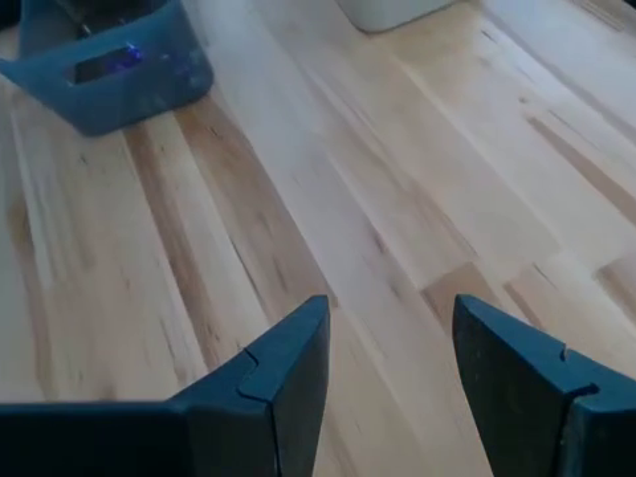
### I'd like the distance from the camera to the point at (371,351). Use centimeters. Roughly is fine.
25 cm.

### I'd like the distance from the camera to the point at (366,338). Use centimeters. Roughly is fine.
25 cm.

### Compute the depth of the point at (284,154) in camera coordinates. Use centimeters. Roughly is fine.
33 cm.

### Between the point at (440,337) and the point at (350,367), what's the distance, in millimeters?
55 mm.

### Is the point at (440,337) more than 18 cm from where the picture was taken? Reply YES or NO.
YES.

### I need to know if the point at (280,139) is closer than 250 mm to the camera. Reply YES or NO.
NO.

